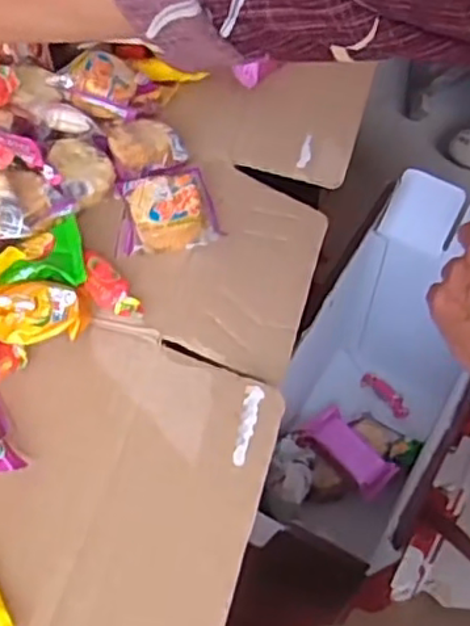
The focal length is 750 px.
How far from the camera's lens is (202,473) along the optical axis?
1.176ft

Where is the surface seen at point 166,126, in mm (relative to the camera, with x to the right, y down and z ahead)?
(-42, -115, 463)

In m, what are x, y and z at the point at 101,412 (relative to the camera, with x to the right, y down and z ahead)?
(-0.065, 0.049, 0.370)

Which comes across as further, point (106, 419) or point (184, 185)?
point (184, 185)

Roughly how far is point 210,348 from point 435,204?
294 millimetres

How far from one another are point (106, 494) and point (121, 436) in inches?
1.17

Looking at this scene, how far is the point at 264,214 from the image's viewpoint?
1.524 feet

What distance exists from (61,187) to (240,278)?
4.44 inches

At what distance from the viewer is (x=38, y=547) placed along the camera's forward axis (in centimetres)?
32.8

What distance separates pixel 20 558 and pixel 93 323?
126 mm

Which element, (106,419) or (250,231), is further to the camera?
(250,231)

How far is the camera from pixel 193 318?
40.9 cm

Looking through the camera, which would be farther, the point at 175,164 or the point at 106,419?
the point at 175,164

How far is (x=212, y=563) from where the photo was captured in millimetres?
337

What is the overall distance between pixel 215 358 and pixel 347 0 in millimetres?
211

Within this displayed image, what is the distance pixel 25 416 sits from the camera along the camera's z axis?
36.6 cm

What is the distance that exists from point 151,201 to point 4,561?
7.99 inches

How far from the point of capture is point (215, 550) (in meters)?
0.340

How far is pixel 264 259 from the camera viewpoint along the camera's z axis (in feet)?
1.477

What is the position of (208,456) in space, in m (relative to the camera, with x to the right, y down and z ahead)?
(-0.013, 0.069, 0.364)

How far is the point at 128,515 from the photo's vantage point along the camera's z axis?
0.342m
